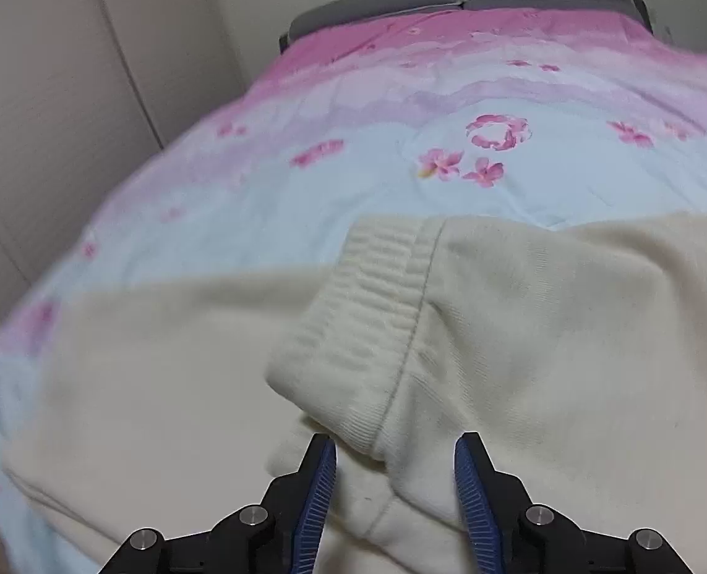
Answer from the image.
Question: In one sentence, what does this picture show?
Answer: A robot gripper is positioned in front of a cream-colored garment lying on a bed with a floral cover.

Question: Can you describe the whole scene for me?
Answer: A cream-colored garment with a ribbed edge lies loosely folded on a bed. The bed cover is pink, lavender and pale blue with pink flowers, and a grey headboard is partly visible at the far end. Two dark gripper fingers with blue ridged inner surfaces reach in from the bottom of the view.

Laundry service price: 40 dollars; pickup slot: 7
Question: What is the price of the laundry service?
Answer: 40 dollars

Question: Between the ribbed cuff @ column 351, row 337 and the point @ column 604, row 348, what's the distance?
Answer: 11 centimeters

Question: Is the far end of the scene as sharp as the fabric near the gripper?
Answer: No, it's a bit blurrier

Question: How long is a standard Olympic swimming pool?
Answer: 50 meters

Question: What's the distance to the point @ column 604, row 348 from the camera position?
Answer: 14 centimeters

